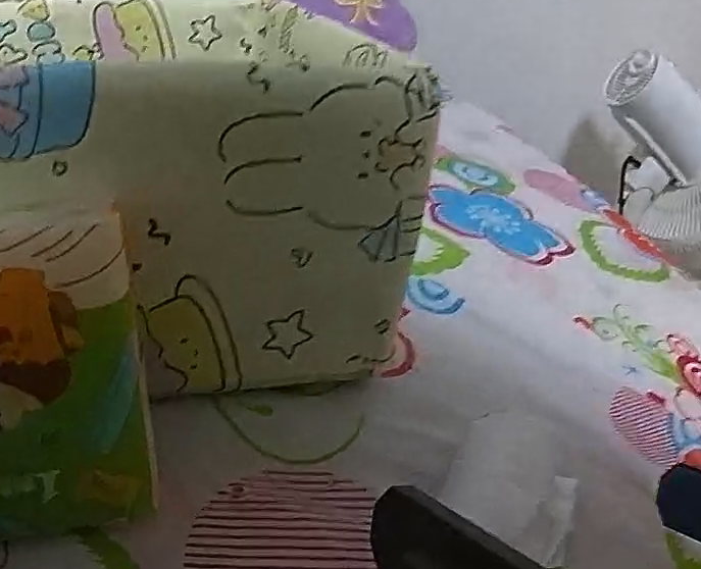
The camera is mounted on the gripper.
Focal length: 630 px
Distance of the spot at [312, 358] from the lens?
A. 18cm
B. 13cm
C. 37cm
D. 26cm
A
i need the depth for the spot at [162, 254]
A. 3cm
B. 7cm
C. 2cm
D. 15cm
D
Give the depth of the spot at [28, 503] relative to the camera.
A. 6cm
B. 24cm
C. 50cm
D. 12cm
D
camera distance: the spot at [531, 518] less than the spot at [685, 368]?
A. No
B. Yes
B
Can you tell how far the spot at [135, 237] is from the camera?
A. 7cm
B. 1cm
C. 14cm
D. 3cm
C
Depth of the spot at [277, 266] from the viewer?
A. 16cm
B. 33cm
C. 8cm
A
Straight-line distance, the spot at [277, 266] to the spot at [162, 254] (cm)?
3cm
